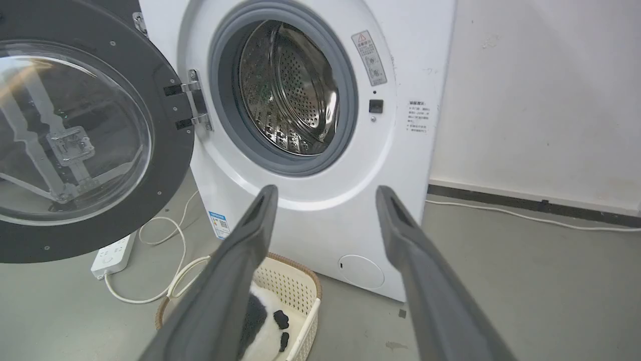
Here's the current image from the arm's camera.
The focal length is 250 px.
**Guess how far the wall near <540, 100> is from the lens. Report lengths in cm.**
71.2 centimetres

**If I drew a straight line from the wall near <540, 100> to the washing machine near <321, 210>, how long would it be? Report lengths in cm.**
74.3 centimetres

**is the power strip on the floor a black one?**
No, it's white

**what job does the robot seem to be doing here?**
Laundry, probably loading or unloading the washer

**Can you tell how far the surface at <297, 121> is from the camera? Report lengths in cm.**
87.1 centimetres

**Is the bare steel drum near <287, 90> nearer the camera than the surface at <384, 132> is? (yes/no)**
no

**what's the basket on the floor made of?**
Plastic, by the look of it

